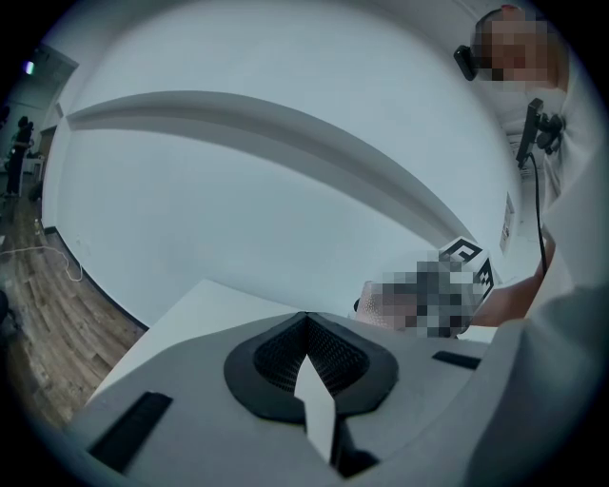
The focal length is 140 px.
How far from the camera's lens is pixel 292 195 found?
0.586 metres

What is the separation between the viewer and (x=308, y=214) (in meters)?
0.606

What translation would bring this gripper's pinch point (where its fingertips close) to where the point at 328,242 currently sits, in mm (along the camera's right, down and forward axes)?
(92, -61, 526)

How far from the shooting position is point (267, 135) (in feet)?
1.732

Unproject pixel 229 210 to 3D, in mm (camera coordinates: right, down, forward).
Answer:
(-330, -143, 567)

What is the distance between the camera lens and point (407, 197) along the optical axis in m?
0.638

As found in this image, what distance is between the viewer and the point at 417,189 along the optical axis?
53.4 cm

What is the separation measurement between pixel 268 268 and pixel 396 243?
0.650 meters

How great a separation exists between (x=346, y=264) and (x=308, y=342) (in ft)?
1.968

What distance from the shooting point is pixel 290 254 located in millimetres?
627

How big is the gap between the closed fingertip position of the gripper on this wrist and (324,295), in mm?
609

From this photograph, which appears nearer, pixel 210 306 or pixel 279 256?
pixel 210 306

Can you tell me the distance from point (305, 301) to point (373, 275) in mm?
368

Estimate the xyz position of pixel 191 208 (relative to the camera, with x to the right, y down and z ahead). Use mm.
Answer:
(-524, -160, 545)

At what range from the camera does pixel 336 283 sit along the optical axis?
677 mm

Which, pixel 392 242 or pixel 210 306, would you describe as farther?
pixel 392 242

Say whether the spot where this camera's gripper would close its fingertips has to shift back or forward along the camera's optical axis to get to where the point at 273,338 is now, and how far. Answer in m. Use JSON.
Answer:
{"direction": "back", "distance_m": 0.041}

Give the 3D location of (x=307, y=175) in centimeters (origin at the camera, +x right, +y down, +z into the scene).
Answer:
(0.6, -29.2, 57.8)

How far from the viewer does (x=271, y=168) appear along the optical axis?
1.829ft

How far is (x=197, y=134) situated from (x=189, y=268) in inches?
25.75

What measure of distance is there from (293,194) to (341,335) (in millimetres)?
581

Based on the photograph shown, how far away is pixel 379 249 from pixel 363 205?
23.2 cm

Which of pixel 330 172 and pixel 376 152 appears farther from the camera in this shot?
pixel 330 172

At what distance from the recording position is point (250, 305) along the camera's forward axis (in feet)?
1.725

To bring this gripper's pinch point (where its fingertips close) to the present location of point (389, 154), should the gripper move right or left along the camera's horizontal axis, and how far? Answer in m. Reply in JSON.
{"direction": "right", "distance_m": 0.302}
